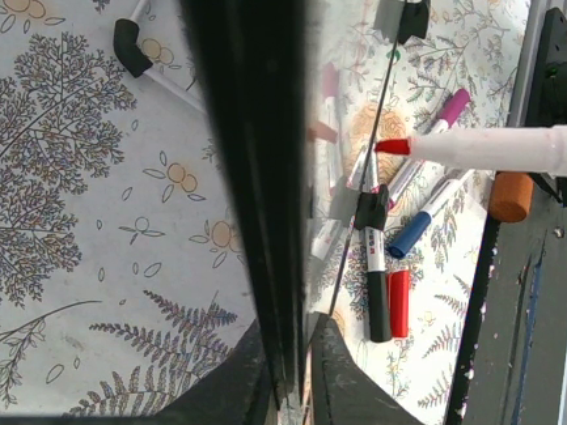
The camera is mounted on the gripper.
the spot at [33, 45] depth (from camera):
0.24 metres
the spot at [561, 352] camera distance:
0.46 metres
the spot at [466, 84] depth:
0.45 metres
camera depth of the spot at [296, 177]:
0.06 metres
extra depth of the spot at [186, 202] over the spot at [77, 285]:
0.04 metres
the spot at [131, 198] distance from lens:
0.25 metres
